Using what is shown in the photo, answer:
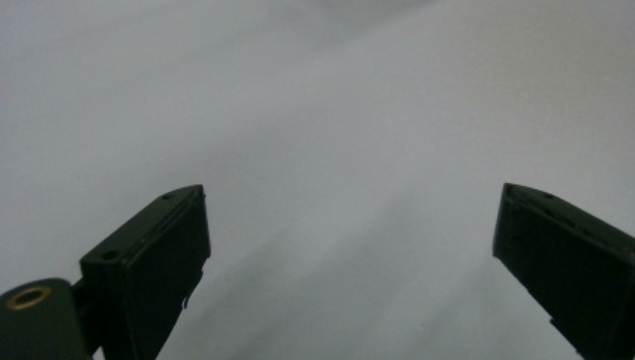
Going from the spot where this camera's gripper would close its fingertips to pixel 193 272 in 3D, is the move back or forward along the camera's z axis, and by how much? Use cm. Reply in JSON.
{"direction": "back", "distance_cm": 3.1}

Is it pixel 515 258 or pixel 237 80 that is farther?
pixel 237 80

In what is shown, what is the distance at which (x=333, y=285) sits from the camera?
0.122 m

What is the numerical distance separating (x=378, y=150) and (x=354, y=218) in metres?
0.040

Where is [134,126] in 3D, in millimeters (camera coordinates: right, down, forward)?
(-92, -27, 162)

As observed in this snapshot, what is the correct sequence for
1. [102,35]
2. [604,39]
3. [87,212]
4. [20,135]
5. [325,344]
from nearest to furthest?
[325,344] < [87,212] < [20,135] < [102,35] < [604,39]

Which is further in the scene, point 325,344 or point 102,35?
point 102,35

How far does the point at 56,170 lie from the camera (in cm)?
14.5

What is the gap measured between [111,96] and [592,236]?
0.206 m

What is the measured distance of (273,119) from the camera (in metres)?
0.170

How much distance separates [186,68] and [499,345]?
20.2 cm

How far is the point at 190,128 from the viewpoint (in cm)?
16.3

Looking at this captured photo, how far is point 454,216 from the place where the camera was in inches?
5.58

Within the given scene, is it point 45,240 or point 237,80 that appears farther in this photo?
point 237,80

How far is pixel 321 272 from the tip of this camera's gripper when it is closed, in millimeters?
31

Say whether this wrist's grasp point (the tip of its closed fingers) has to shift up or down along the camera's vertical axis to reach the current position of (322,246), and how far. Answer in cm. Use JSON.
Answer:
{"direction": "down", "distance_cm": 1.9}

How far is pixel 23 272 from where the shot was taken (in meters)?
0.119

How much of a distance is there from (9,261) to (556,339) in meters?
0.203

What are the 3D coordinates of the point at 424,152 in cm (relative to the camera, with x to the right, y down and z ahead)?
(5.3, -1.4, 16.2)

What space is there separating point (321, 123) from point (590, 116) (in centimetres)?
15.4

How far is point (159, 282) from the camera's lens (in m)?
0.068

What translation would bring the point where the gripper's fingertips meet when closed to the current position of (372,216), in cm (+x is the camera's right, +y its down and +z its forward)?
(1.4, 0.8, 2.7)

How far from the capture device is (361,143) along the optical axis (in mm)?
163

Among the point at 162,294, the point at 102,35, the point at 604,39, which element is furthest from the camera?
the point at 604,39

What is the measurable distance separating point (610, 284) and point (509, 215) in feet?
0.086

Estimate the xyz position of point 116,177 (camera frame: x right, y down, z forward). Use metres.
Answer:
(-0.091, -0.001, 0.145)

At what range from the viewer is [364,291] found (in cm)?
12.2
